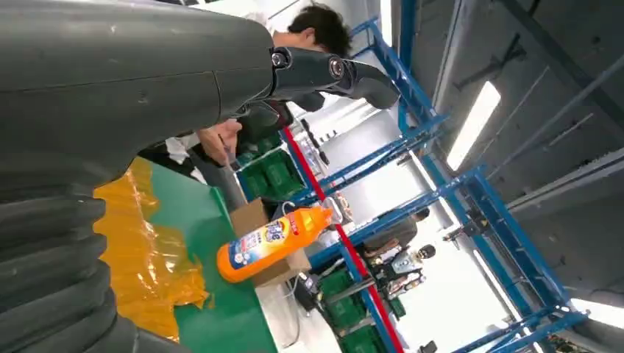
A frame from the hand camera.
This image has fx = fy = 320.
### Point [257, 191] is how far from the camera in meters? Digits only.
2.82

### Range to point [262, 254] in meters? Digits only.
0.66

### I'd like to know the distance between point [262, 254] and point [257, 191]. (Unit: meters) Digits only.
2.20

